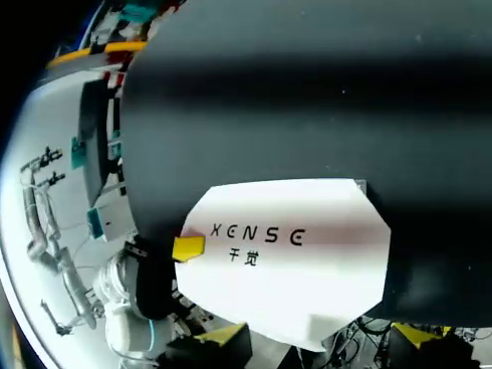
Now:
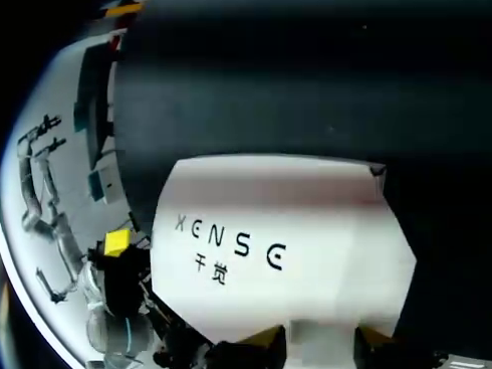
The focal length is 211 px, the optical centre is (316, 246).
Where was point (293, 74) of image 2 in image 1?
[298, 128]
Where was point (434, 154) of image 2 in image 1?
[395, 173]
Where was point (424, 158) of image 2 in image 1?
[389, 177]
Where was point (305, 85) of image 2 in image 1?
[307, 136]
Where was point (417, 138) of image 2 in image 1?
[383, 165]
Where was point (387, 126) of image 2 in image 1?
[363, 160]
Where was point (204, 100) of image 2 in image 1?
[226, 144]
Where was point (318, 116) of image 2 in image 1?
[318, 157]
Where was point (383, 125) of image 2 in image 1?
[360, 159]
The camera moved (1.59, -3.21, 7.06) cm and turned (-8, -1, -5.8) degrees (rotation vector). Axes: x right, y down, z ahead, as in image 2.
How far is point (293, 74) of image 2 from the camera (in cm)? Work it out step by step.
Same point in image 1: (298, 128)
Lens distortion: too large to triangulate
Depth ≈ 12.2 cm
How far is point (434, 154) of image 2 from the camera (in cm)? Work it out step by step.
Same point in image 1: (395, 173)
Lens distortion: too large to triangulate
Depth ≈ 11.2 cm
